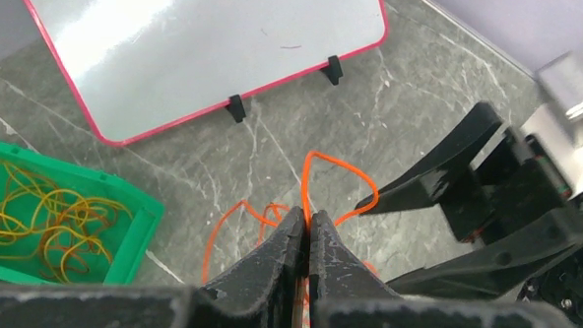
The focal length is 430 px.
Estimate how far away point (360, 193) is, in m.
0.57
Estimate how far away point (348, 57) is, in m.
0.61
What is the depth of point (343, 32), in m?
0.60
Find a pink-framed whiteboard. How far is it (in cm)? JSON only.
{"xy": [188, 15], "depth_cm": 50.7}
